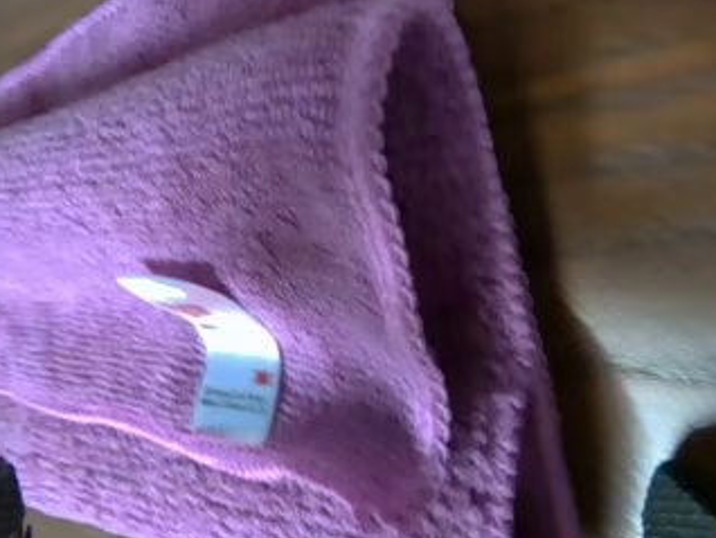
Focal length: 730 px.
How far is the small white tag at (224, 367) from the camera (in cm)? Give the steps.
Actual size ≈ 3.1 cm
Endpoints: (180, 280), (262, 440)
Apparent size = √((262 − 180)² + (440 − 280)²) = 180 px
Distance from the camera = focal length × actual size ÷ apparent size = 730 × 3.1 ÷ 180 = 12.6 cm
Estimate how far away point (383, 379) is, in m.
0.105
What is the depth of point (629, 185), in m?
0.090
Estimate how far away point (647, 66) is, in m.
0.086
